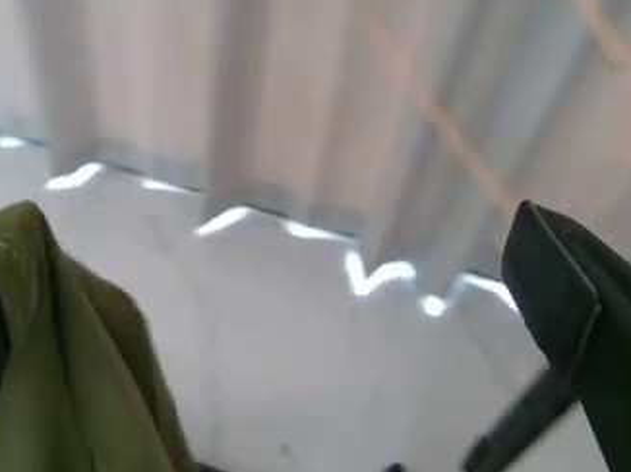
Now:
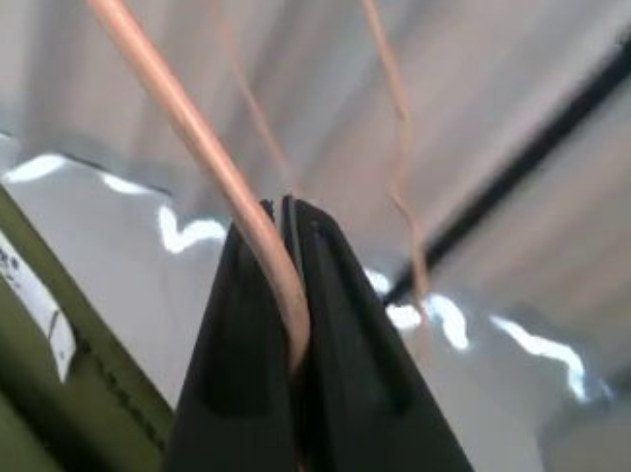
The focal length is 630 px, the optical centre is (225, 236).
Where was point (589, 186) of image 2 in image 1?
out of view
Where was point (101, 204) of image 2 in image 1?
[283, 252]
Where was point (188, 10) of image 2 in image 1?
[361, 44]
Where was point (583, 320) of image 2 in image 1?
out of view
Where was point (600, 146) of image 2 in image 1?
out of view
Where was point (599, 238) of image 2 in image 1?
out of view
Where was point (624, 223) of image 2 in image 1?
out of view
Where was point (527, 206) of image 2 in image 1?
out of view
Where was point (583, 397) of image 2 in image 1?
out of view
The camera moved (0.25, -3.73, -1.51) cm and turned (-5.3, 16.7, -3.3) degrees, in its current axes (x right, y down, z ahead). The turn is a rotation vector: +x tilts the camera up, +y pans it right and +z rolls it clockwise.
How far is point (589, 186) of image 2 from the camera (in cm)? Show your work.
Same point in image 1: out of view, so can't triangulate
Depth by eye ~ 121.7 cm
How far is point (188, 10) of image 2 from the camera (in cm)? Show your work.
Same point in image 1: (361, 44)
Lens distortion: small
With the camera's turn undone = (361, 44) rotated by (5.3, -16.7, 3.3) degrees = (189, -14)
Disparity in y = -14 - 10 = -24 px
Pixels from centre = -14 - 236 = -250 px
Depth = (focal length * move down - pixels from centre * move ahead) / disparity = (630 * (-3.73) - (-250) * (-1.51)) / (-24) = (-2349.9 - 377.5) / (-24) = -2727.4 / (-24) = 113.6 cm
